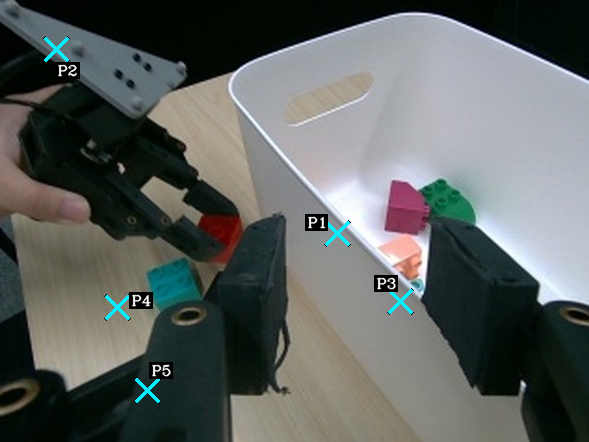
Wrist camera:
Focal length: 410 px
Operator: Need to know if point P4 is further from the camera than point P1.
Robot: yep
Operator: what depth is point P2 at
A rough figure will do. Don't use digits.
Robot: twenty-one centimetres
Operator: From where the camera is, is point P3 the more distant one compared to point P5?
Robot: yep
